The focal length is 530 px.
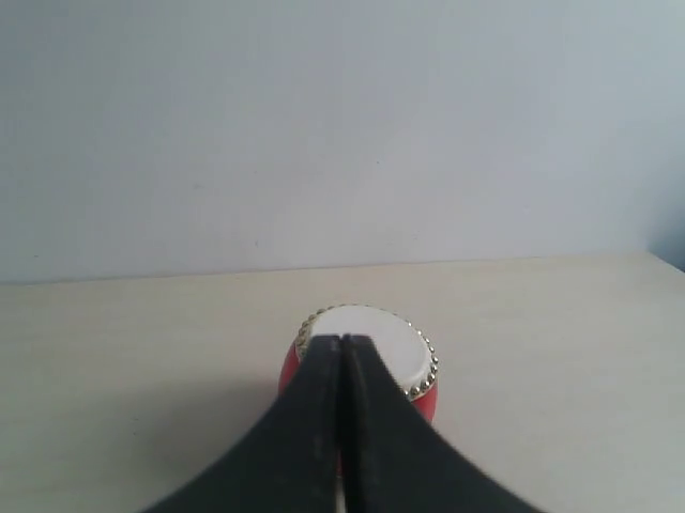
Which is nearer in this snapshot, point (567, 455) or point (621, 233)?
point (567, 455)

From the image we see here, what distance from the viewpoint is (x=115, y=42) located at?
0.522 metres

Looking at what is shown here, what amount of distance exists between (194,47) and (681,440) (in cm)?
66.2

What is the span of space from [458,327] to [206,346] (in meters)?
0.323

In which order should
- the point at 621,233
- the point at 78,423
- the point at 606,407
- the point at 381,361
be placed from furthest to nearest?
the point at 621,233 → the point at 606,407 → the point at 78,423 → the point at 381,361

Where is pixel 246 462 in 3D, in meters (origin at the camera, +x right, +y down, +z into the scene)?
(-0.012, 0.030, 0.069)

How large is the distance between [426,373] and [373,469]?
381 millimetres

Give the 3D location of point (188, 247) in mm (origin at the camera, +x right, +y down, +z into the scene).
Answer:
(-193, 18, 670)

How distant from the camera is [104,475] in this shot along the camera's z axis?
1.358ft

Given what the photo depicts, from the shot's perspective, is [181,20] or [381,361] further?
[181,20]

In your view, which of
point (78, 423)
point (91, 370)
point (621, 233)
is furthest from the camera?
point (621, 233)

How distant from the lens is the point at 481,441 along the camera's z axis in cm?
51.7

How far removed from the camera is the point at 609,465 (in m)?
0.519

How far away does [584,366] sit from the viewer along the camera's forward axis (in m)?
0.662

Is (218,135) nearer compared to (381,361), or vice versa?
(381,361)

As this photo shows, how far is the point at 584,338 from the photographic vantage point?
71.9cm

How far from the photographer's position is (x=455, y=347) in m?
0.648

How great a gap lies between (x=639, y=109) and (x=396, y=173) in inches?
16.42

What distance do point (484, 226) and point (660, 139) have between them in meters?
0.338

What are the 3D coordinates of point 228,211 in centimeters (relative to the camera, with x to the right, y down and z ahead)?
(-14.1, -2.8, 66.4)

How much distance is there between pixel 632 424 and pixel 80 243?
65.0 cm

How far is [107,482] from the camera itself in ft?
1.342

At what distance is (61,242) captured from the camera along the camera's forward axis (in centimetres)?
60.8
